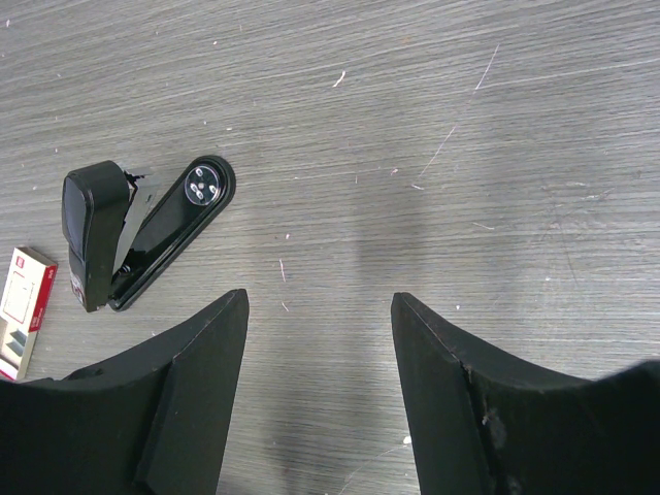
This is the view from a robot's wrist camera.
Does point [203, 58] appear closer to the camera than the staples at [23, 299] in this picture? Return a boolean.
True
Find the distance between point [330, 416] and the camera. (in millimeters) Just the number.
290
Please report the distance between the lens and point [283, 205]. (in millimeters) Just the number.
290
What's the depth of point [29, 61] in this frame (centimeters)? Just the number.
35.4
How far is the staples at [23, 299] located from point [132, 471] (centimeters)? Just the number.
37.7
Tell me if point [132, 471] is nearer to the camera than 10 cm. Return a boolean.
True
